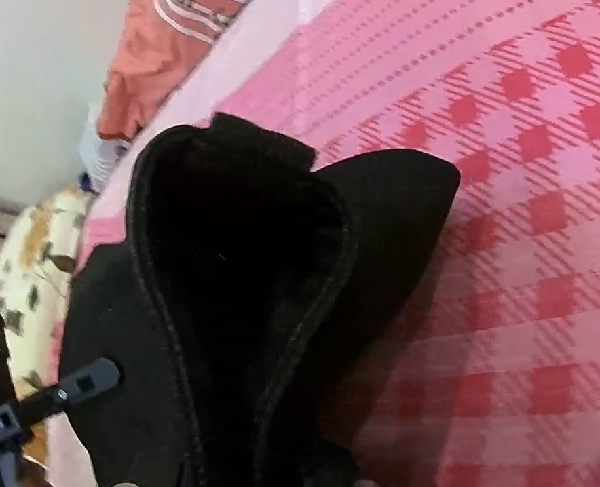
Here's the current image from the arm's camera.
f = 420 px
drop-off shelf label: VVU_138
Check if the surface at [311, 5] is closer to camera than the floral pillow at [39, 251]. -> Yes.
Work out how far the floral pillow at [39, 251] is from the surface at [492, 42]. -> 0.898 m.
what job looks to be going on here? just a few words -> handling a black fabric item
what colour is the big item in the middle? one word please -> black
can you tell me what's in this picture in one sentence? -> a black fabric item with a wide opening is lying on a pink and red checked sheet, with a floral cushion and some salmon cloth off to the left.
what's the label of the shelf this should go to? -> it should go to the shelf labelled VVU_138.
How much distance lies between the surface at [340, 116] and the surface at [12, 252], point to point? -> 0.994 m.
